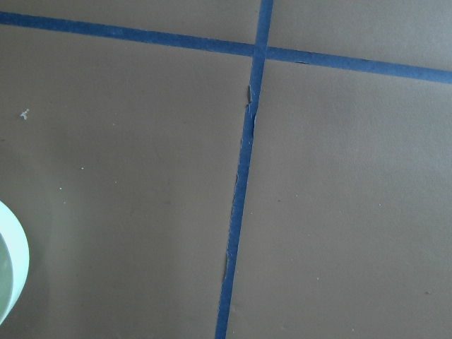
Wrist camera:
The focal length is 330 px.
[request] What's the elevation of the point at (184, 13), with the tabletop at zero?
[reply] Its height is 0.0 centimetres.
